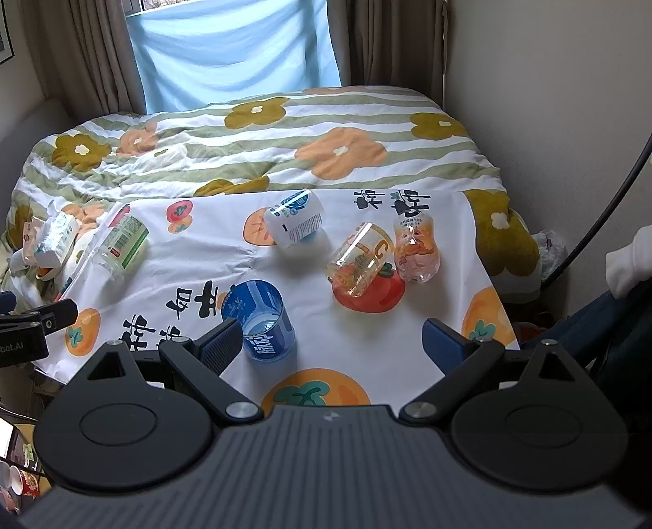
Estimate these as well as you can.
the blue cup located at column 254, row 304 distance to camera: 33.7 cm
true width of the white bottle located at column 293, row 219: 8.4 cm
